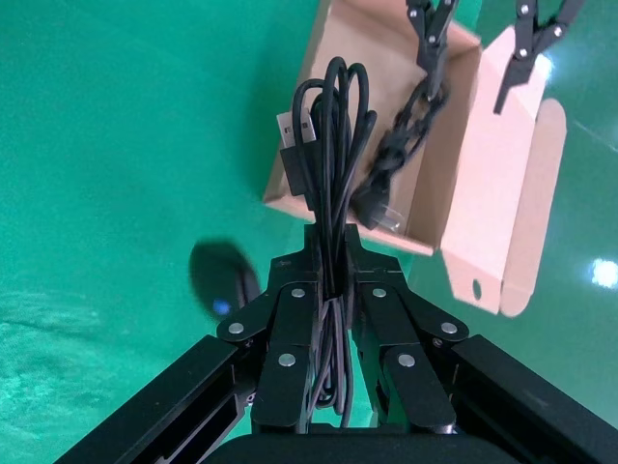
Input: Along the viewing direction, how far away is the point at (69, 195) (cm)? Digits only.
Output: 32.9
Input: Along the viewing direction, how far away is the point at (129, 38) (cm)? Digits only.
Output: 34.6
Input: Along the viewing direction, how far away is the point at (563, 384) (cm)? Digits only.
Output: 57.7
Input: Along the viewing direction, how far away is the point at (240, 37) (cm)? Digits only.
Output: 38.5
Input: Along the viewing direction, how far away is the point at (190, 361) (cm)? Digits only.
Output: 8.9
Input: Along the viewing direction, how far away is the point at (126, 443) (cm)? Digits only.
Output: 7.0
